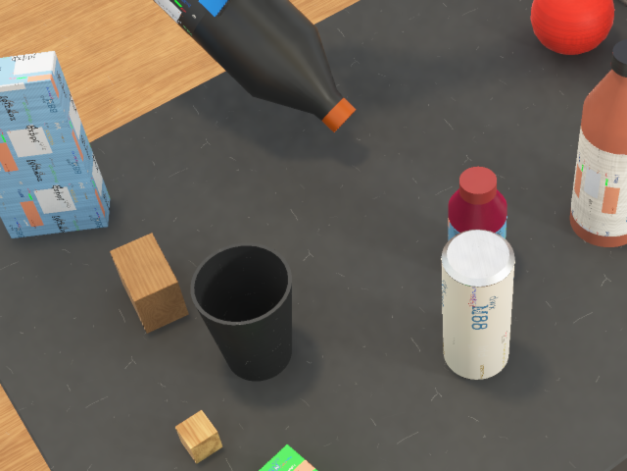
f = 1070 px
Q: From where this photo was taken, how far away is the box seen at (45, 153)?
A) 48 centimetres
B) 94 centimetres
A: B
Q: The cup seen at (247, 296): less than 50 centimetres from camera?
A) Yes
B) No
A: B
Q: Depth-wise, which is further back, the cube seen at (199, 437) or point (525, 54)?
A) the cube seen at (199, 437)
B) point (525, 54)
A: B
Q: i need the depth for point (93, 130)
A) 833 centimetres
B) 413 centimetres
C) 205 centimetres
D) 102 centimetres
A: C
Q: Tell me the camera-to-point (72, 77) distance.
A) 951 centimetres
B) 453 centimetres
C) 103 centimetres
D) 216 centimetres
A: D
